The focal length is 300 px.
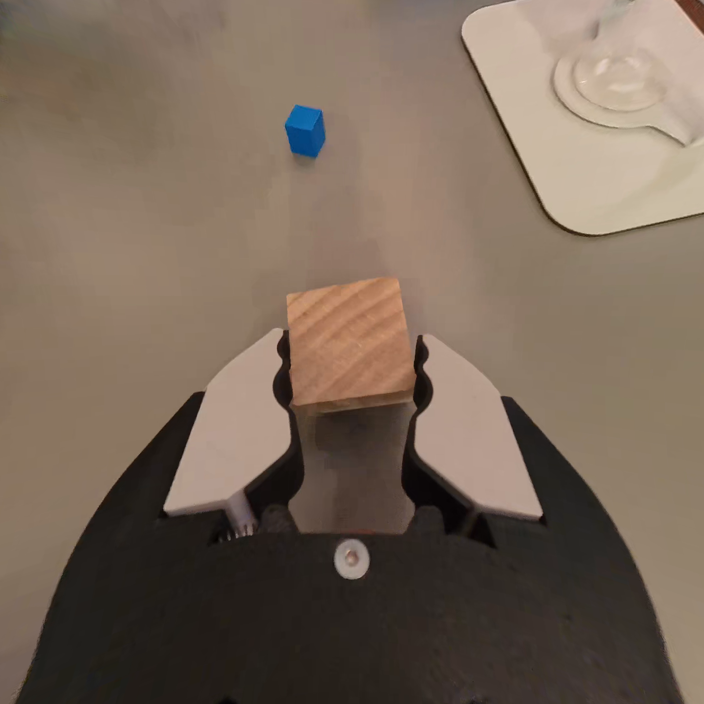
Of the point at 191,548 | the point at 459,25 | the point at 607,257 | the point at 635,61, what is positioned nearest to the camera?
the point at 191,548

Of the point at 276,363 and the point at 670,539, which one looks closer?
the point at 276,363

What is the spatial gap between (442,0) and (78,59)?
32.6 centimetres

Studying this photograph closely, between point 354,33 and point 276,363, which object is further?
point 354,33

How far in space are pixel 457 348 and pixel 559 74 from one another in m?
0.224

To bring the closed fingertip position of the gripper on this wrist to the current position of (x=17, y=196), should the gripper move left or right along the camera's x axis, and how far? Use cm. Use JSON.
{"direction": "left", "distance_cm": 25.3}

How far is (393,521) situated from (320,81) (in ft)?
1.055

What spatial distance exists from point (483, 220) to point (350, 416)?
15.5 cm

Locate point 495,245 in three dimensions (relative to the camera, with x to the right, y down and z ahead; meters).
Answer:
(0.093, -0.069, 0.191)

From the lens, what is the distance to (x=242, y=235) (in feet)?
0.668

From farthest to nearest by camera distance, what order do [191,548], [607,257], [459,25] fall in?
[459,25], [607,257], [191,548]

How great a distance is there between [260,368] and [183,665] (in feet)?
0.237

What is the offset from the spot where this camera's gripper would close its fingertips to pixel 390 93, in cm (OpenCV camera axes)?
(3.0, -19.5, 8.7)

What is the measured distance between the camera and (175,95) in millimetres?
244

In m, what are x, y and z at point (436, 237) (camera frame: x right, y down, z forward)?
(0.056, -0.076, 0.195)

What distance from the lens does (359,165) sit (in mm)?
215

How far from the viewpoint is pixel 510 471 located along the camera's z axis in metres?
0.069

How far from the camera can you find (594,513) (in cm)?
6.1

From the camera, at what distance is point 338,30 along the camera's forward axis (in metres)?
0.255

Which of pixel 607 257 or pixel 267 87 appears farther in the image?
pixel 267 87

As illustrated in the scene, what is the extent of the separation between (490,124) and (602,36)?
0.113 meters

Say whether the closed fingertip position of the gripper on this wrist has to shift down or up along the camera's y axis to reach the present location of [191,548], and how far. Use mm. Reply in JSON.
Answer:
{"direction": "down", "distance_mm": 44}

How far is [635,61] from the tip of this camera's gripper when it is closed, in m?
0.290

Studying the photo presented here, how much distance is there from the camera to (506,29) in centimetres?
23.9

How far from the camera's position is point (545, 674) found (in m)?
0.039

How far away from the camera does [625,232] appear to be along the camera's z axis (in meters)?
0.188

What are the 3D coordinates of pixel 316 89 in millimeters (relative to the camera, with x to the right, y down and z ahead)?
(-28, -211, 237)
